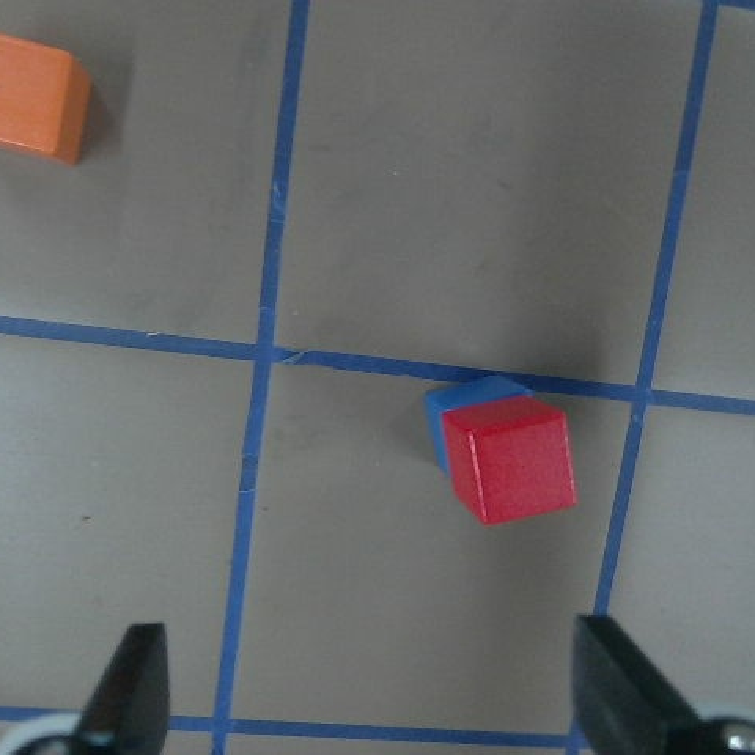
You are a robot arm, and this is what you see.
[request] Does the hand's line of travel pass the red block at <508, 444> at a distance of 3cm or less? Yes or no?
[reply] no
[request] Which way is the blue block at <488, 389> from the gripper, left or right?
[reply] right
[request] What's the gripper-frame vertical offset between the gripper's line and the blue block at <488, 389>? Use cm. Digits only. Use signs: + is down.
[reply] -2.3
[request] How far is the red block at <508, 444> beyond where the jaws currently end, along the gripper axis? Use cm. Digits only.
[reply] 19.3
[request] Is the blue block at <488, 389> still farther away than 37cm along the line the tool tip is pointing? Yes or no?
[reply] no
